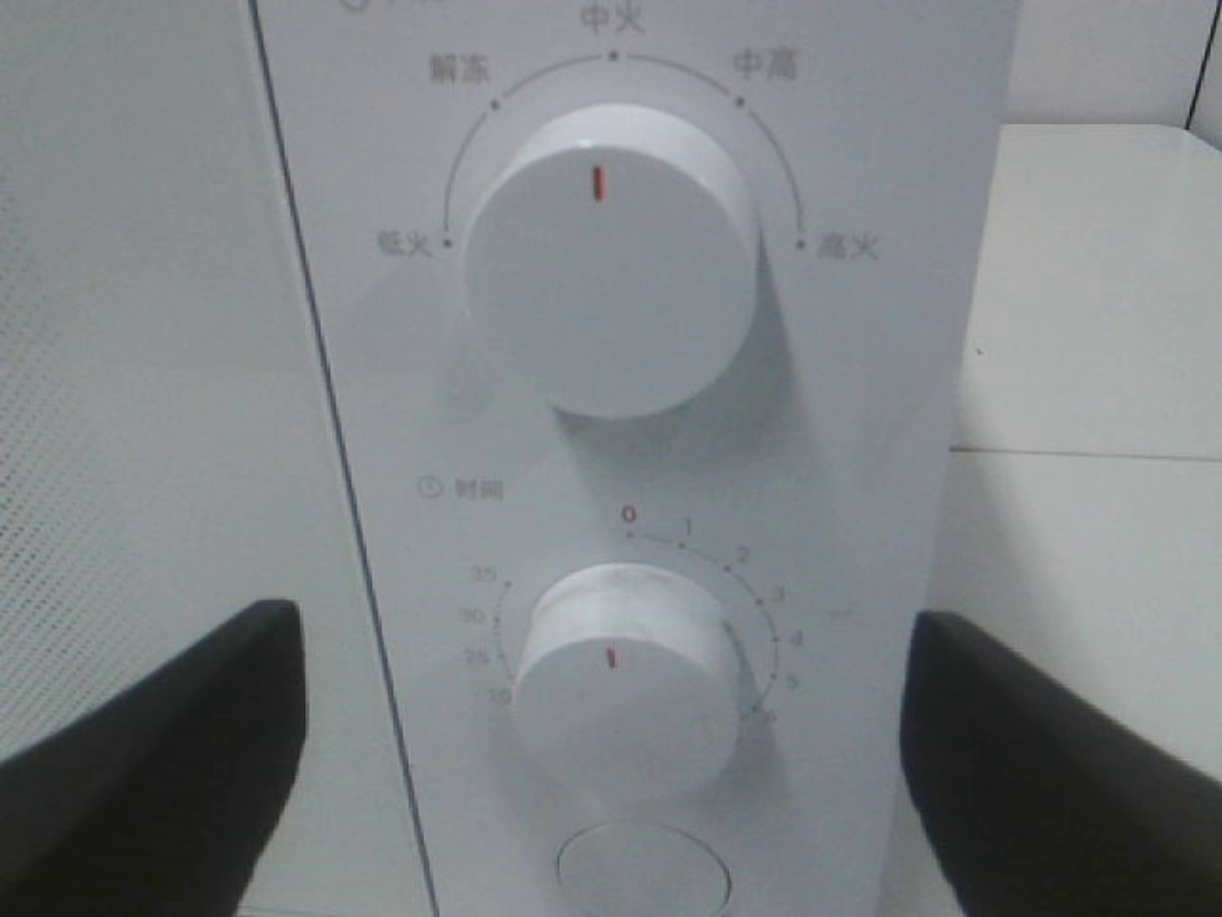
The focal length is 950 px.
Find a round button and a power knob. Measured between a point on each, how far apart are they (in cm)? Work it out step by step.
Round button: pixel (642, 870), depth ≈ 19.2 cm
Power knob: pixel (606, 256), depth ≈ 11.3 cm
Gap in the image plane ≈ 10.9 cm
Depth gap = 19.2 - 11.3 = 7.9 cm
Straight-line distance = √(gap in the image plane² + depth gap²) = √(10.9² + 7.9²) = 13.5 cm
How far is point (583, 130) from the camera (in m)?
0.111
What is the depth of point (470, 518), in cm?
15.1
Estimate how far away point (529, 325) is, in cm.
11.8
